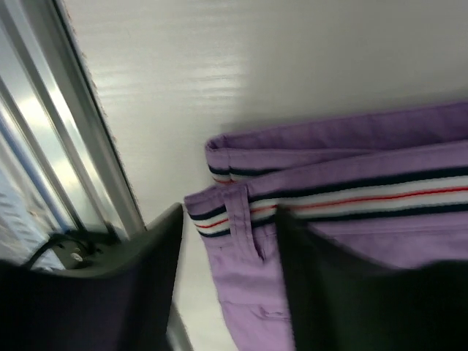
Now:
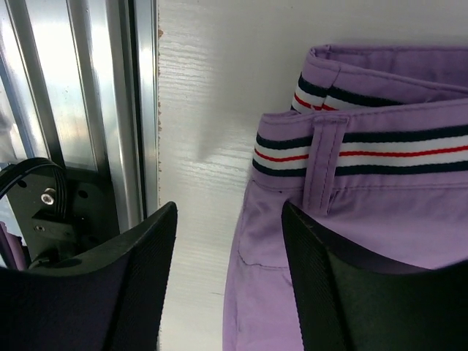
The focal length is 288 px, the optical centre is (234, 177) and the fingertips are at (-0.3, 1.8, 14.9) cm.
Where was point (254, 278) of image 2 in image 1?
[231, 313]
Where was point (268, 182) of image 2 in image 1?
[210, 242]
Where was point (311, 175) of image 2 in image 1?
[235, 232]
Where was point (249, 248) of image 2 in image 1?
[218, 291]
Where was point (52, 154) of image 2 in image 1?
[77, 223]
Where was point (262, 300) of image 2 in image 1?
[244, 331]
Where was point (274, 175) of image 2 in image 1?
[211, 236]
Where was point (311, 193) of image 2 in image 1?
[240, 244]
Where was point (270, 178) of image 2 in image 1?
[210, 239]
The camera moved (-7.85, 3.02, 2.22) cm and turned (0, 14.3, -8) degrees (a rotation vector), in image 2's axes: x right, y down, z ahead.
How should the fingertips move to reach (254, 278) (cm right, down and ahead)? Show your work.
In image 1: (231, 313)
Lens distortion: small
Corrected for the turn = (231, 313) rotated by (0, -14.3, 8) degrees = (137, 312)
Shift in x = 137 - 254 = -117 px
Pixels from centre = 137 - 234 = -97 px
Depth = (focal length * move right - pixels from centre * move ahead) / shift = (288 * (-7.85) - (-97) * 2.22) / (-117) = (-2260.8 - (-215.34)) / (-117) = -2045.46 / (-117) = 17.5 cm
Right of the camera = (x - centre x) * depth / focal length = (254 - 234) * 17.5 / 288 = 1.2 cm
Down from the camera = (y - centre y) * depth / focal length = (278 - 177) * 17.5 / 288 = 6.1 cm
Offset = (right, down, depth) - fingertips = (1.2, 6.1, 17.5) - (-0.3, 1.8, 14.9) = (1.5, 4.3, 2.6) cm
If I closed now, would that point be between the fingertips? no
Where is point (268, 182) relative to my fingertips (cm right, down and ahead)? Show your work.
In image 1: (210, 242)
Lens distortion: small
Corrected for the turn = (210, 242) rotated by (0, -14.3, 8) degrees = (125, 236)
Shift in x = 125 - 268 = -143 px
Pixels from centre = 125 - 234 = -109 px
Depth = (focal length * move right - pixels from centre * move ahead) / shift = (288 * (-7.85) - (-109) * 2.22) / (-143) = (-2260.8 - (-241.98)) / (-143) = -2018.82 / (-143) = 14.1 cm
Right of the camera = (x - centre x) * depth / focal length = (268 - 234) * 14.1 / 288 = 1.7 cm
Down from the camera = (y - centre y) * depth / focal length = (182 - 177) * 14.1 / 288 = 0.2 cm
Offset = (right, down, depth) - fingertips = (1.7, 0.2, 14.1) - (-0.3, 1.8, 14.9) = (2.0, -1.6, -0.8) cm
If I closed now, would that point be between the fingertips? maybe
